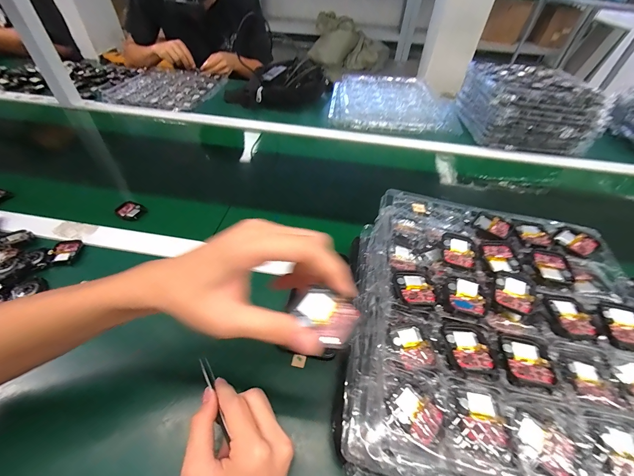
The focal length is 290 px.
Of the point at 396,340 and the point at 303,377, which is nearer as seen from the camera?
the point at 396,340

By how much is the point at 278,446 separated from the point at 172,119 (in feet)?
2.822

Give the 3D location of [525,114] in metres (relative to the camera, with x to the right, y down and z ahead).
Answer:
(0.496, -0.295, 0.685)

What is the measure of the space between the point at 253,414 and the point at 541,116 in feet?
2.814

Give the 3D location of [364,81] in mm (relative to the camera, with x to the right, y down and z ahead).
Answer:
(149, -492, 906)

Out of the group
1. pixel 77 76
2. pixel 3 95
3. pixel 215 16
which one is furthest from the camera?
pixel 215 16

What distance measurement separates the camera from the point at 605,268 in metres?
0.325

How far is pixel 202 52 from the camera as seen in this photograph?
3.944ft

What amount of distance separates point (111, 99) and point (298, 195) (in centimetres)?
65.5

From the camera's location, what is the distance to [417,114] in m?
0.770

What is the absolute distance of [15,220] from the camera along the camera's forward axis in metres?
0.500

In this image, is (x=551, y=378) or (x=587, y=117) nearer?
(x=551, y=378)

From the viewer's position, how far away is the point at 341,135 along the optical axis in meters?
0.779

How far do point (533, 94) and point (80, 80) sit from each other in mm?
1334

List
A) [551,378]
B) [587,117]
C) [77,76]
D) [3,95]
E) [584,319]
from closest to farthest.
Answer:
[551,378]
[584,319]
[587,117]
[3,95]
[77,76]

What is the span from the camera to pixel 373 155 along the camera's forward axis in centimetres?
78.4

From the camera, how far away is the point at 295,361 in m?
0.354

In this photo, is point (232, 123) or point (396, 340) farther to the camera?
point (232, 123)

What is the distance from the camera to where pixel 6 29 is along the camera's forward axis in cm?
107.5

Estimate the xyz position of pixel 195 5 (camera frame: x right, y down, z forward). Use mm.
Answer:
(-351, -673, 832)

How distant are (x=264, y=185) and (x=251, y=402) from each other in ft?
2.082

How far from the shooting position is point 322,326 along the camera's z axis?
0.200m

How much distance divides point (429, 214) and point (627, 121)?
0.886 meters
